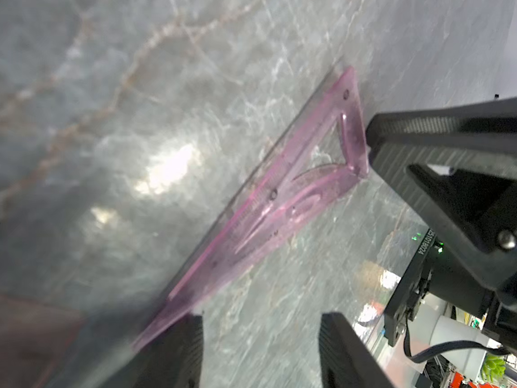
to point at the pink triangle ruler at column 292, row 196 how must the gripper move in left right and up down
Report lengths in millimetres. Answer in a sentence.
To point right at the pink triangle ruler at column 292, row 196, I need to shift 15 mm to the right and 21 mm up.
Robot self-check: advance 20 mm in gripper direction; still short of the pink triangle ruler at column 292, row 196? Write 1 for yes and 0 for no.
1
